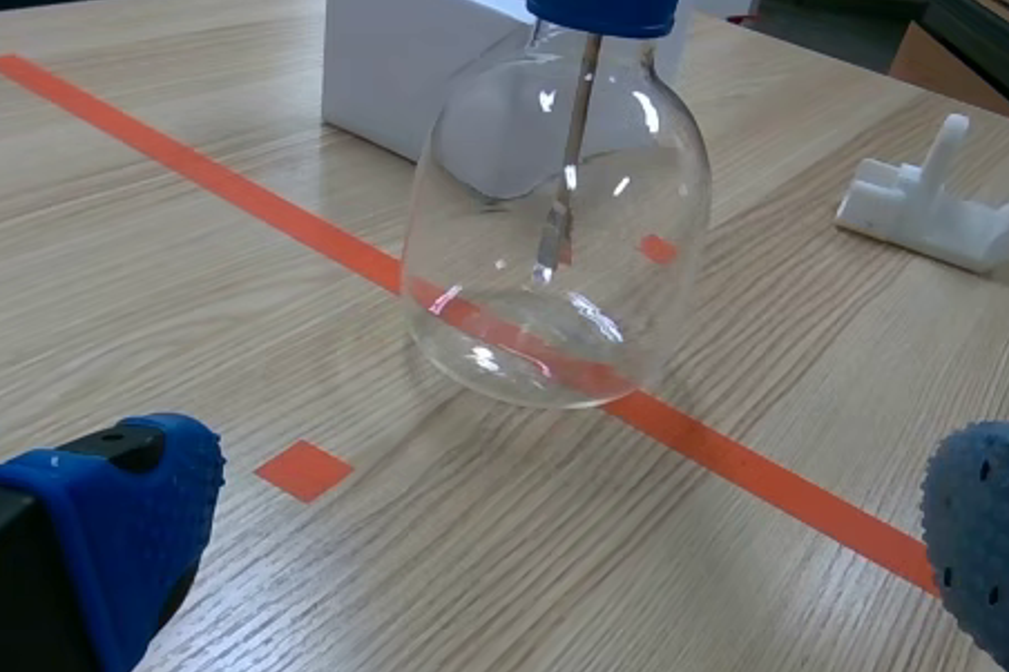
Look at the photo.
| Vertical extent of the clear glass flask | 0.106 m |
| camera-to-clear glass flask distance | 0.235 m |
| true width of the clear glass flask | 0.085 m |
